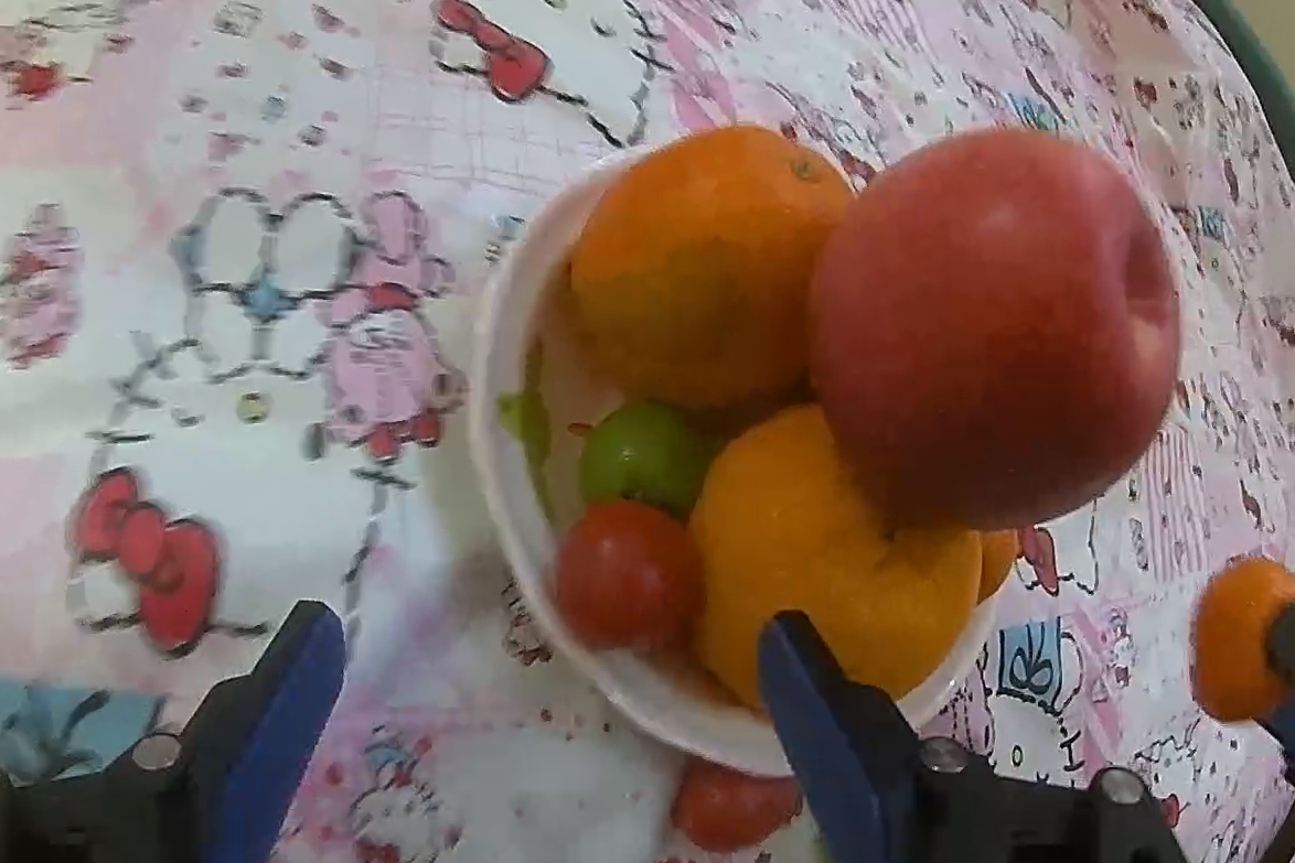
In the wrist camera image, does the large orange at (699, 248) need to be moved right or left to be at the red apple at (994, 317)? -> Right.
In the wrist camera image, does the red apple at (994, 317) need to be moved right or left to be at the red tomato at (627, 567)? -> Left.
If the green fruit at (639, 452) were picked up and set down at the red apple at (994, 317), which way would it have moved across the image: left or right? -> Right.
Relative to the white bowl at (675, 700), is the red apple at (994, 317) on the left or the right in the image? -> Right.
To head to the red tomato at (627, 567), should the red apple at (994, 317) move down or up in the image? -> Down.
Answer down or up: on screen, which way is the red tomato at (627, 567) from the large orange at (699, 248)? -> Down.
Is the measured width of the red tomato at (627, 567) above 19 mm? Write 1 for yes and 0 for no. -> 1
